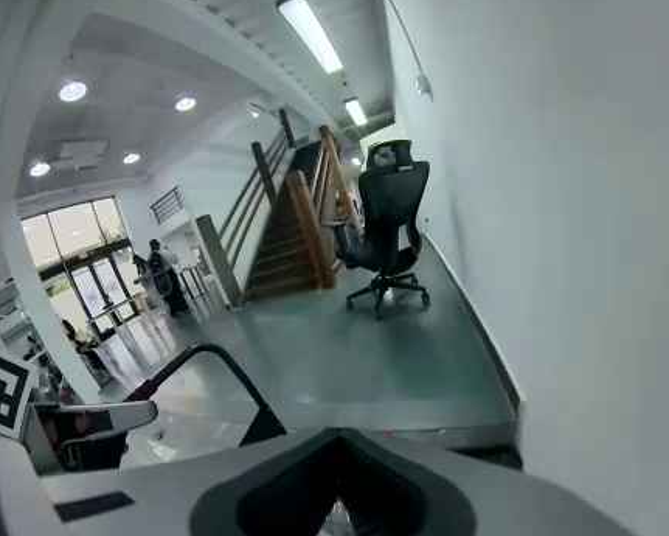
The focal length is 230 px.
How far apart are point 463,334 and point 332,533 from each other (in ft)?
3.74

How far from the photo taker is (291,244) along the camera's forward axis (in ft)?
12.28

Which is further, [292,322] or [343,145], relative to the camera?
[343,145]

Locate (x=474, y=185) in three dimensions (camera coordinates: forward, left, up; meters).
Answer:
(0.957, -0.607, 0.382)

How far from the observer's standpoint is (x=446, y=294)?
1.72 meters

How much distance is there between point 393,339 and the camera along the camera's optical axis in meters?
1.38

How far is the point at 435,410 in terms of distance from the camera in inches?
30.31

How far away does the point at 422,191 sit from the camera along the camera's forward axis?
156.0 cm

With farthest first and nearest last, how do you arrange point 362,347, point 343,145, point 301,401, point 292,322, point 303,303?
point 343,145, point 303,303, point 292,322, point 362,347, point 301,401

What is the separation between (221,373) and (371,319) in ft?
4.06

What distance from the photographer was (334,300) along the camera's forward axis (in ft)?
7.73

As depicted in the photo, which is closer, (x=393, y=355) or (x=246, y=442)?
(x=246, y=442)

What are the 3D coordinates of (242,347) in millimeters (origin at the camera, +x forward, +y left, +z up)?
(1947, 828, -688)

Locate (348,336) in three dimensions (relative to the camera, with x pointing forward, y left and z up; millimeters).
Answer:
(1591, -98, -474)

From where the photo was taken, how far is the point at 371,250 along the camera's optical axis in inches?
64.17

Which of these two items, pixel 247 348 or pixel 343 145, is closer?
pixel 247 348

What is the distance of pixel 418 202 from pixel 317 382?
4.371ft

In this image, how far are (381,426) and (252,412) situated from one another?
72.8 centimetres

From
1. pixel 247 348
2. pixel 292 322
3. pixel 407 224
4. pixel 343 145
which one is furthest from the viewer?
pixel 343 145

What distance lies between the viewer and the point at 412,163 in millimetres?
1405

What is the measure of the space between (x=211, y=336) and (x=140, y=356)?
4.772 ft

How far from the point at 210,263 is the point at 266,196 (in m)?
2.28

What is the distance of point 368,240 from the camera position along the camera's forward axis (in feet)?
5.29
